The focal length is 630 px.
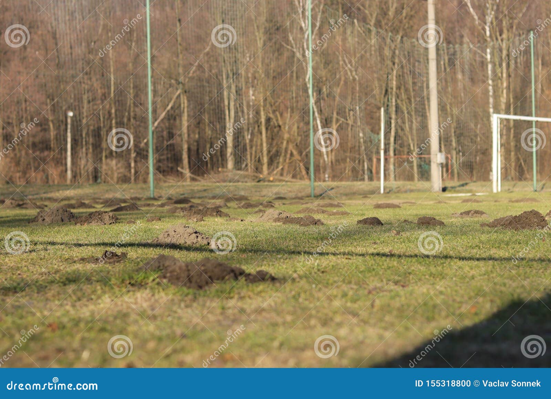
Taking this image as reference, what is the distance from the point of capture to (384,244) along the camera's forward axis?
810cm

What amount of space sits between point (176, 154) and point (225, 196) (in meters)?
7.81

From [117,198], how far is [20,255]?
14.3 m

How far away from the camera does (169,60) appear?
95.3 feet

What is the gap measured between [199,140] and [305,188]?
21.6 feet

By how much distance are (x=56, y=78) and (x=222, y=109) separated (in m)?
7.67

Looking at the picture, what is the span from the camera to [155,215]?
13766 mm

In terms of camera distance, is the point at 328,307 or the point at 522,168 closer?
the point at 328,307

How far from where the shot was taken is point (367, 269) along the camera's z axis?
6.17 metres

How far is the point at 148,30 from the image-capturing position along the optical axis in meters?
22.1

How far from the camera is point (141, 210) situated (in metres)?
15.7

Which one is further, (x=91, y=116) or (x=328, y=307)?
(x=91, y=116)

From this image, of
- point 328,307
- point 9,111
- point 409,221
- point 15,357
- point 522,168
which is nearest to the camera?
point 15,357

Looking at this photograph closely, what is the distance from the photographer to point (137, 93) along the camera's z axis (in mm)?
29656

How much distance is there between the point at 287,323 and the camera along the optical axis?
13.9ft

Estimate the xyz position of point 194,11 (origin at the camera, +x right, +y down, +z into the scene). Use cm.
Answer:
(-370, -856, 2855)

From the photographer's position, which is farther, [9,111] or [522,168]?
[522,168]

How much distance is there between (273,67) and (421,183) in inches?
340

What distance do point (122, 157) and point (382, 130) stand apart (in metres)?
12.6

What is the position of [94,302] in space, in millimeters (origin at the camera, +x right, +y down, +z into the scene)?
(-1435, 816, 4965)

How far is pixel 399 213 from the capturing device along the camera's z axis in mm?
13711

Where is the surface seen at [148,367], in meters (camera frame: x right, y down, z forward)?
(-0.70, 0.93, 3.45)

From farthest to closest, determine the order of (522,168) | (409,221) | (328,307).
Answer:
1. (522,168)
2. (409,221)
3. (328,307)
